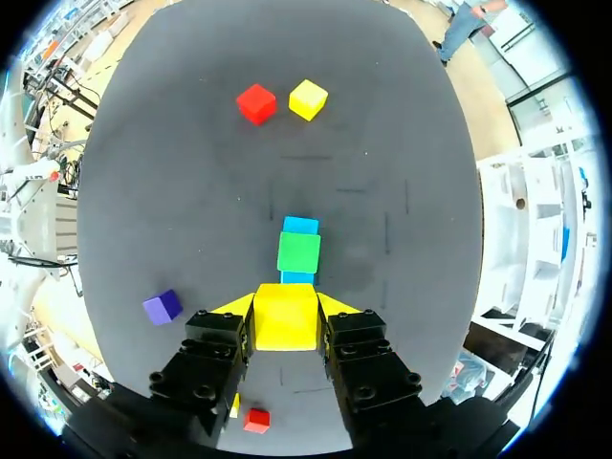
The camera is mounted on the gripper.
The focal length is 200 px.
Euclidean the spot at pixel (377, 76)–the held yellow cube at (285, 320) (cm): 31
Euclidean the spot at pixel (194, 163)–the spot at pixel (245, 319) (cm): 19
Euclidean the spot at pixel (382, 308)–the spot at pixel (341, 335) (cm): 18
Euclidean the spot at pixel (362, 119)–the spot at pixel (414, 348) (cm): 32
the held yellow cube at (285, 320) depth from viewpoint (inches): 3
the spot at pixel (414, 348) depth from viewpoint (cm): 21
